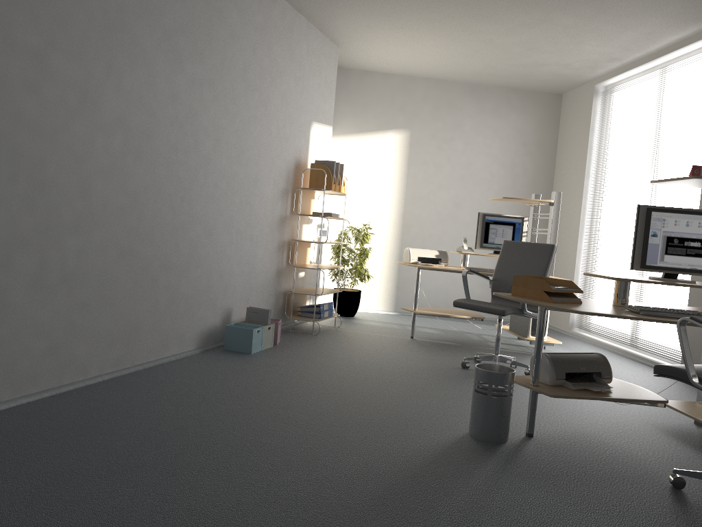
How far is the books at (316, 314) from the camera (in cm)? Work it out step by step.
Edges: (297, 315), (334, 312)
Actual size ≈ 36.7 cm
Size in pixels = √((334 - 297)² + (315 - 312)²) = 37 px
Focal length ≈ 610 px
Distance from the camera = focal length · actual size / size in pixels = 610 · 36.7 / 37 = 605.1 cm
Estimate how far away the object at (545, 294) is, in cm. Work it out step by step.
Edges: (511, 292), (581, 299)
Actual size ≈ 39.1 cm
Size in pixels = √((581 - 511)² + (299 - 292)²) = 70 px
Distance from the camera = focal length · actual size / size in pixels = 610 · 39.1 / 70 = 340.7 cm
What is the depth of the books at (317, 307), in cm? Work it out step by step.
Edges: (299, 309), (333, 306)
Actual size ≈ 33.9 cm
Size in pixels = √((333 - 299)² + (309 - 306)²) = 34 px
Distance from the camera = focal length · actual size / size in pixels = 610 · 33.9 / 34 = 608.2 cm
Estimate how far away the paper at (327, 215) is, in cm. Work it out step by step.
Edges: (311, 214), (340, 215)
Actual size ≈ 28.7 cm
Size in pixels = √((340 - 311)² + (215 - 214)²) = 29 px
Distance from the camera = focal length · actual size / size in pixels = 610 · 28.7 / 29 = 603.7 cm
